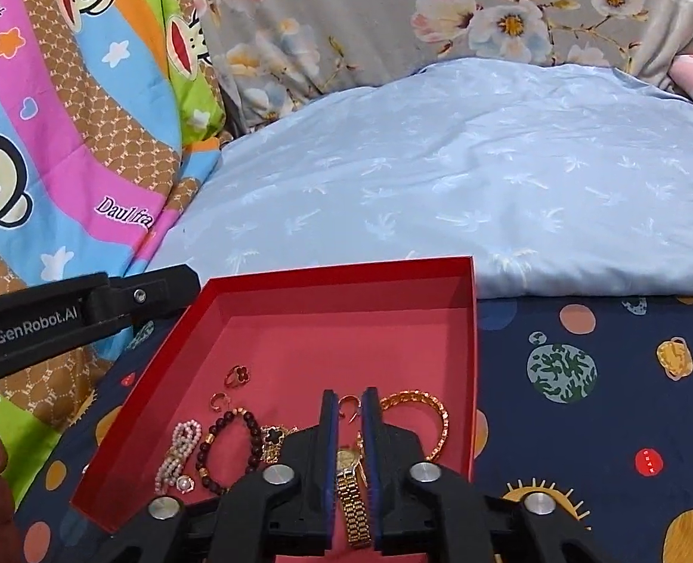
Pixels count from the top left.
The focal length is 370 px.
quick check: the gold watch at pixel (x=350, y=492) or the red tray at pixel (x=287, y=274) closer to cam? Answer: the gold watch
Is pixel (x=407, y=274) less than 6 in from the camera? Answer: no
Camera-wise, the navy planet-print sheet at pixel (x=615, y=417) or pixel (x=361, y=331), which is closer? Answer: the navy planet-print sheet at pixel (x=615, y=417)
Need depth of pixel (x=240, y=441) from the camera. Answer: approximately 9.5 in
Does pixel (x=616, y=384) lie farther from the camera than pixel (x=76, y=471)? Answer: no
